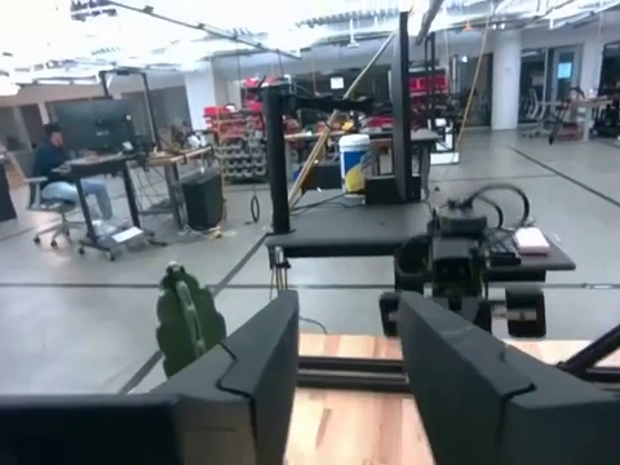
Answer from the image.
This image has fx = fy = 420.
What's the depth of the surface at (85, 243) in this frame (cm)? 417.6 cm or so.
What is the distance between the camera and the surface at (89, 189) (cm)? Estimated at 407.8 cm.
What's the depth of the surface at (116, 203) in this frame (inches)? I'd estimate 190.8 in.
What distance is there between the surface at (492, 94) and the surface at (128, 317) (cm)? Just about 477.5 cm.
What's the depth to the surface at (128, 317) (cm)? Roughly 293.8 cm from the viewpoint.
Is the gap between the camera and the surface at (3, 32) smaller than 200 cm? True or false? False.
